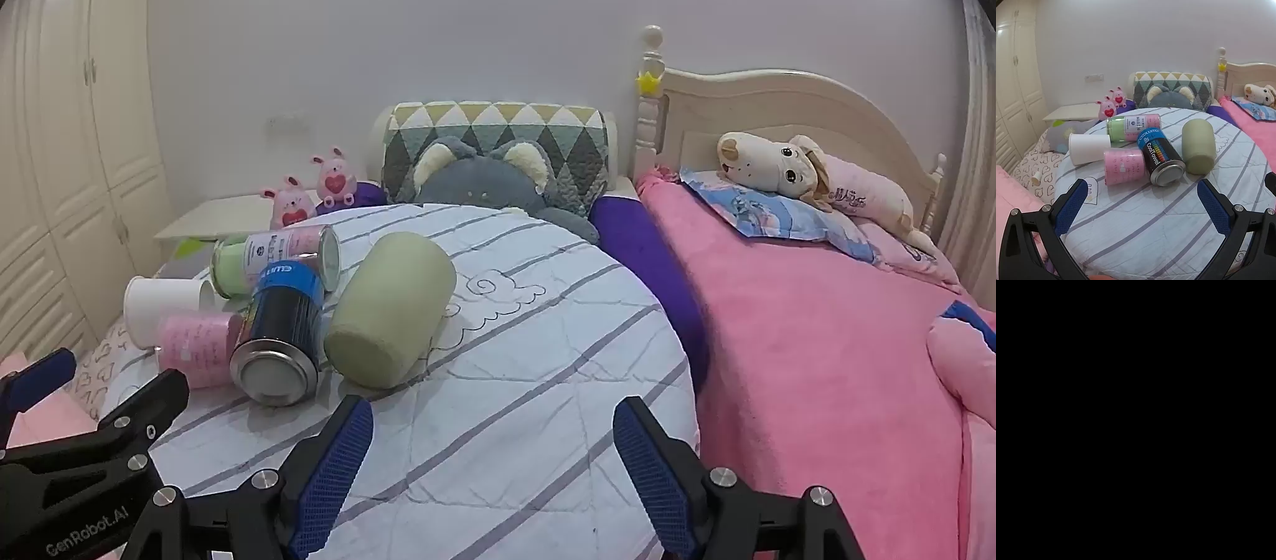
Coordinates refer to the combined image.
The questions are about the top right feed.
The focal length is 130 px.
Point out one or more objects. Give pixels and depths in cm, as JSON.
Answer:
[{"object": "matte sage-green cup", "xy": [1199, 148], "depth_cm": 21.3}, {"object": "white label", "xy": [1133, 128], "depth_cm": 30.8}, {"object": "white paper cup", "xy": [1089, 148], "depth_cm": 25.7}]

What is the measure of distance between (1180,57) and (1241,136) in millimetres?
980

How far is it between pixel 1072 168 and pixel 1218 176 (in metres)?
0.307

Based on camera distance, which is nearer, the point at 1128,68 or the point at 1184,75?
the point at 1184,75

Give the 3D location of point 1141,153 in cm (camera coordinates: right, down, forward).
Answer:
(1.0, 2.3, 22.6)

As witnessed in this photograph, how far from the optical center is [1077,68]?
1.246 meters

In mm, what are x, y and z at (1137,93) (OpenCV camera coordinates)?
(10, -383, 1062)

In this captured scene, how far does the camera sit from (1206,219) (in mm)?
154

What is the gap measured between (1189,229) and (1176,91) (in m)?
0.932

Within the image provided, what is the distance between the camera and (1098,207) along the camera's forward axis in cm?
19.3

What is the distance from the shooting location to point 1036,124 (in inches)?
58.13

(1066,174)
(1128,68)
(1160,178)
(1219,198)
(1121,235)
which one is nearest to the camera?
(1219,198)

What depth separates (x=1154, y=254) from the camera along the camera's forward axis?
0.123m

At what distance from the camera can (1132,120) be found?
0.312 meters

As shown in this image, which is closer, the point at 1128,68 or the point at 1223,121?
the point at 1223,121

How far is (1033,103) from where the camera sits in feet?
4.446

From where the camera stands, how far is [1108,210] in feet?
0.617

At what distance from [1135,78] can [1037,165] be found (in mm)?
1135
